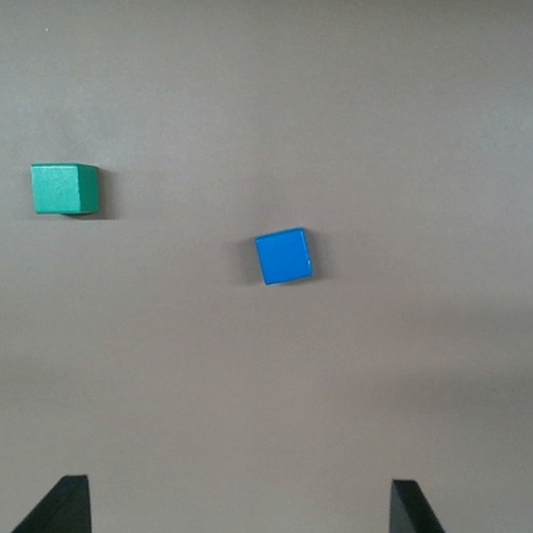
When shrinking the frame from the left edge only, which survives the crop longest, the blue block at (283,250) or the green block at (66,189)?
=> The blue block
Between the claim that the blue block at (283,250) is further left than the green block at (66,189) and the claim that the green block at (66,189) is further left than the blue block at (283,250), which is mistaken, the second claim or the first claim?
=> The first claim
